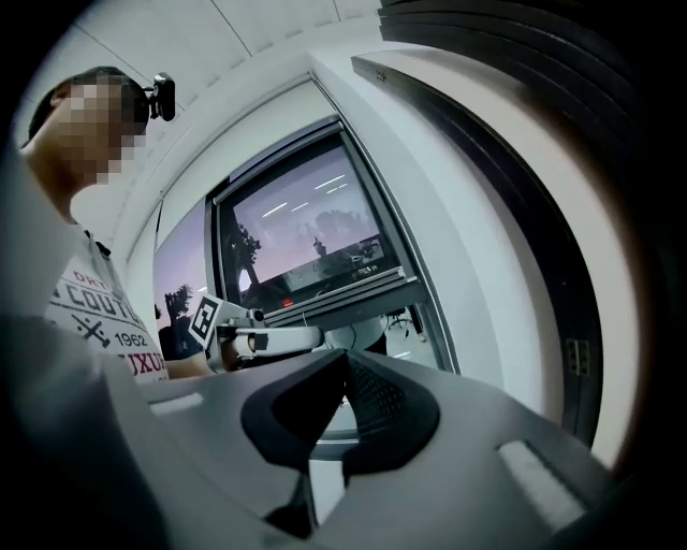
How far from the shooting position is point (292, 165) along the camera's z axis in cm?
68.9

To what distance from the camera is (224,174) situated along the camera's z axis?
708 millimetres

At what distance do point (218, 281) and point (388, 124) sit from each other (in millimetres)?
902

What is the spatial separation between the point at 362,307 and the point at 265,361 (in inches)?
15.46

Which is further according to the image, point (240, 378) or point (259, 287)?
point (259, 287)

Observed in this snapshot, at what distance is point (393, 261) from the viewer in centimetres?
54.1

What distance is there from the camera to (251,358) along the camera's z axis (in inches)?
6.50

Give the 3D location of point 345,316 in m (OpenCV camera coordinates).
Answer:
(-0.004, 0.151, 0.547)

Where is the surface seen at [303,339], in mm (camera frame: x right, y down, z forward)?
(-47, 73, 165)

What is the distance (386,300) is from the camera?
1.714 feet

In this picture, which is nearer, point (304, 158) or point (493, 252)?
point (493, 252)

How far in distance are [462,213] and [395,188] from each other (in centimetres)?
29.0

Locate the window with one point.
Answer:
(311, 231)

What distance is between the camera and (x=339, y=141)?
64.2cm

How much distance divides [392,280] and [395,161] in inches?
13.78

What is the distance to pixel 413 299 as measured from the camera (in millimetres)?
505

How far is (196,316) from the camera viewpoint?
180 mm

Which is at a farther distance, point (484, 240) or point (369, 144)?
point (369, 144)
